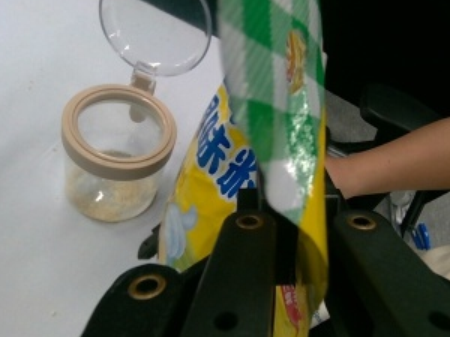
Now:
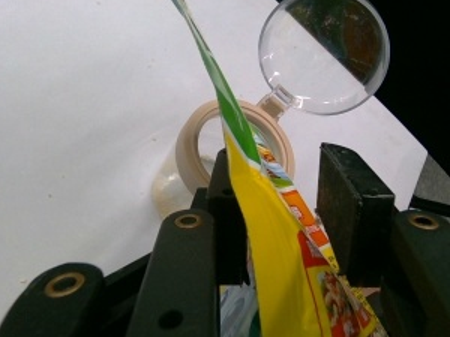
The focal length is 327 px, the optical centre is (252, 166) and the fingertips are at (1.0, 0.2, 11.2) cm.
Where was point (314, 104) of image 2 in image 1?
[171, 66]
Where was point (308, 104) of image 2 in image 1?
[164, 68]
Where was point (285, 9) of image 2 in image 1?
out of view
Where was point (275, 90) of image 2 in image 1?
[136, 66]
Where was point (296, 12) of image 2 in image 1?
out of view
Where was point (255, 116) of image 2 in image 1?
[128, 93]
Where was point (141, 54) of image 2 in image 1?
[17, 80]
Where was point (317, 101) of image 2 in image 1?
[171, 64]
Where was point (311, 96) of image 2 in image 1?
[166, 60]
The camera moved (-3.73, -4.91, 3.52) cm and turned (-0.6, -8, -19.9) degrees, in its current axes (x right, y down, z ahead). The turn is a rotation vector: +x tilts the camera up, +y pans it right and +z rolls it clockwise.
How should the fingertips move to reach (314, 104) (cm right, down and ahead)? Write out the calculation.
In image 1: (171, 66)
Lens distortion: small
Without the rotation = (171, 66) rotated by (0.6, 8, 19.9) degrees = (256, 50)
Disparity in x = 256 - 314 = -58 px
Pixels from centre = 256 - 252 = 4 px
Depth = (focal length · move right - pixels from centre · move ahead) / disparity = (327 · (-3.73) - 4 · 3.52) / (-58) = (-1219.71 - 14.08) / (-58) = -1233.79 / (-58) = 21.3 cm
Right of the camera = (x - centre x) · depth / focal length = (314 - 252) · 21.3 / 327 = 4.0 cm
Down from the camera = (y - centre y) · depth / focal length = (104 - 166) · 21.3 / 327 = -4.0 cm
From the fingertips = (right, down, depth) - fingertips = (4.0, -4.0, 21.3) - (1.0, 0.2, 11.2) = (3.0, -4.2, 10.1) cm
Between the fingers? no
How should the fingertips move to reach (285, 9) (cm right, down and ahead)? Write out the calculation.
In image 1: out of view, so can't triangulate
Depth by eye ≈ 18.8 cm
Right of the camera = (x - centre x) · depth / focal length = (285 - 252) · 18.8 / 327 = 1.9 cm
Down from the camera = (y - centre y) · depth / focal length = (9 - 166) · 18.8 / 327 = -9.0 cm
From the fingertips = (right, down, depth) - fingertips = (1.9, -9.0, 18.8) - (1.0, 0.2, 11.2) = (0.9, -9.2, 7.6) cm
Between the fingers? no
